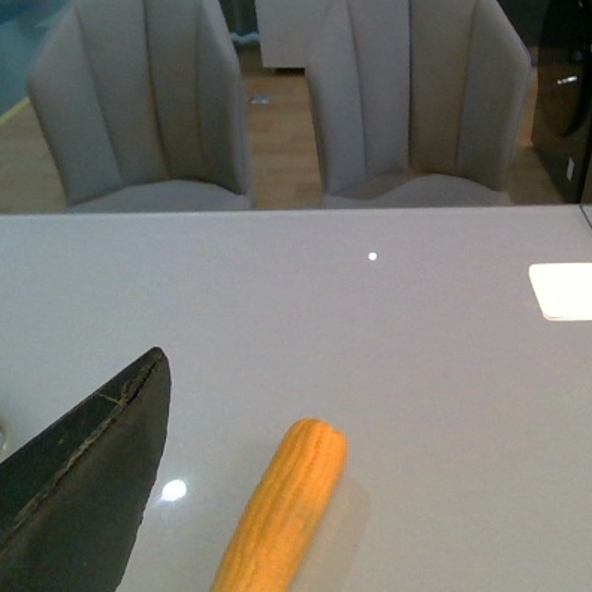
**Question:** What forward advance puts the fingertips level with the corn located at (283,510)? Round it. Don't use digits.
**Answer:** seventeen centimetres

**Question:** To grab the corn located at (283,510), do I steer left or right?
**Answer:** left

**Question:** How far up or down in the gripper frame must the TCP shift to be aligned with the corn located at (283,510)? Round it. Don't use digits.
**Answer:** down: twenty-eight centimetres

